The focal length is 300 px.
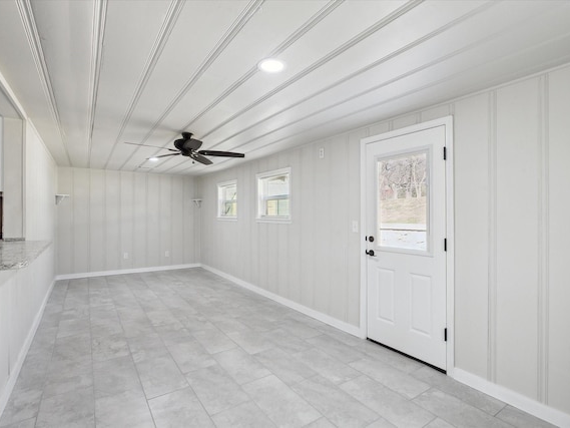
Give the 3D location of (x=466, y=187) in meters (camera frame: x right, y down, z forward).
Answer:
(1.54, -0.22, 2.56)

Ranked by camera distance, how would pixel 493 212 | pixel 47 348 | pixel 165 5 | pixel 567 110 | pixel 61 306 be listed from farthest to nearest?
pixel 61 306 > pixel 47 348 > pixel 493 212 > pixel 567 110 > pixel 165 5

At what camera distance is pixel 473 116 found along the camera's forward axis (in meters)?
2.50

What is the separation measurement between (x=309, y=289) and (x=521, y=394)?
243cm

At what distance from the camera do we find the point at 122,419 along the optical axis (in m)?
1.97

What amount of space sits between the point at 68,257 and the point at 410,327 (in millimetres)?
6642

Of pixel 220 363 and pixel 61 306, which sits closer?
pixel 220 363

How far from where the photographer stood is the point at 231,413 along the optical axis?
206 centimetres

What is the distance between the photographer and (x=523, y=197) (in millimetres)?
2230

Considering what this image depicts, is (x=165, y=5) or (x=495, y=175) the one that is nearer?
(x=165, y=5)

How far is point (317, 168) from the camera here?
404 cm

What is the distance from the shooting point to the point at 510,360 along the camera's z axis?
2.28m

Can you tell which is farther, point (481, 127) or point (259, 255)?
point (259, 255)

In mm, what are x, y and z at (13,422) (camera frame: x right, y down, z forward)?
(-1798, 1378, 1919)

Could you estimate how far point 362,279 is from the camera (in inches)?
134

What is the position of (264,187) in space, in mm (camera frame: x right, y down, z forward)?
(-365, -469, 5324)

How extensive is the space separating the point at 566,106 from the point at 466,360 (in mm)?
2034

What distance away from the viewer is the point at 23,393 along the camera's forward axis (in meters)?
2.23

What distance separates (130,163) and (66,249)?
2.34 metres

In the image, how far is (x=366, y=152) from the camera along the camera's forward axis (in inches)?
133

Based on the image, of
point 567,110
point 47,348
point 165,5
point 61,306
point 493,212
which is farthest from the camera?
point 61,306

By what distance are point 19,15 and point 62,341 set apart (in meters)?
3.14

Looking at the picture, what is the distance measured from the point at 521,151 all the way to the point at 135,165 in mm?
6167
